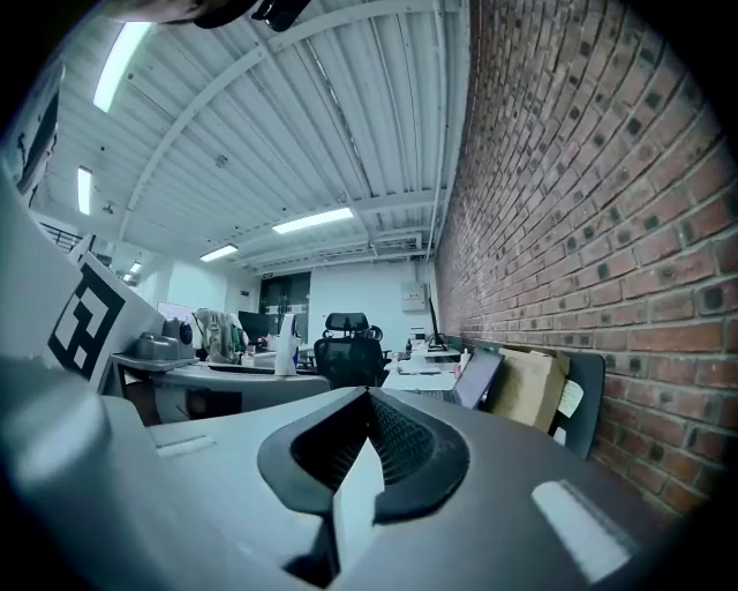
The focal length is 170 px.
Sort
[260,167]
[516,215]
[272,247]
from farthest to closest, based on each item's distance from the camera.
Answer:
[272,247] > [260,167] > [516,215]

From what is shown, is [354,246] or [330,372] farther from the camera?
[354,246]

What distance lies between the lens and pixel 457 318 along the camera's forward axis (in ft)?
5.660

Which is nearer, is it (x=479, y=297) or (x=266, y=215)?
(x=479, y=297)

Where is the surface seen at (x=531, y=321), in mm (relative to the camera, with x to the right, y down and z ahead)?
(656, 113, 558)

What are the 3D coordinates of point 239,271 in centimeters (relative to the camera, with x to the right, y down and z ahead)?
(-304.9, -51.2, 348.7)

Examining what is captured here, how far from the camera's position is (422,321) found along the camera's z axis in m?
2.998

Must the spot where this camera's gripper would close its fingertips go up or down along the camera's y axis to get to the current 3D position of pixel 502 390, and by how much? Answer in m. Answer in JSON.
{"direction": "down", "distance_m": 0.252}

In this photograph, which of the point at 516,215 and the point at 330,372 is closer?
the point at 516,215

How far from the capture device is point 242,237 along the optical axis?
252.5 cm

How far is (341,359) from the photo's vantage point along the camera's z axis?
120.4cm

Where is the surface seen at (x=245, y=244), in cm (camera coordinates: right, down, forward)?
(-215.0, -85.4, 256.0)

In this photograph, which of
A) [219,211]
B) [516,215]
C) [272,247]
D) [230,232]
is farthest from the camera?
[272,247]

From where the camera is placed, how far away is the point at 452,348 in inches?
55.77

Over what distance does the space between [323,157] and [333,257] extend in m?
2.036

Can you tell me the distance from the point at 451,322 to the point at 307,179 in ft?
7.894

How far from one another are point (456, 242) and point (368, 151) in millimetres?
1292

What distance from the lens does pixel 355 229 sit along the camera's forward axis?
2.748 m

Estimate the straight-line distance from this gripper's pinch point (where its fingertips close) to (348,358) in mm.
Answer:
1185

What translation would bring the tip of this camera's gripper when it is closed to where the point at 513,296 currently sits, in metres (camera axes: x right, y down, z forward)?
(0.692, -0.042, 0.588)

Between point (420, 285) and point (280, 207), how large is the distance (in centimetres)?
259.8

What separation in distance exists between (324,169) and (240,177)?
1017 millimetres

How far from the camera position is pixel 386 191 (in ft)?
6.630

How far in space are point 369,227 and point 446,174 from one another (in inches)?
55.09

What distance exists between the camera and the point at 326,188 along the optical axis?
1866 millimetres

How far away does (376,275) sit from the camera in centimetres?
336.0

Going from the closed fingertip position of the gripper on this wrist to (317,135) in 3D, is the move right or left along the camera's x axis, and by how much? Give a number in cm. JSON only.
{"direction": "left", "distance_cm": 42.4}
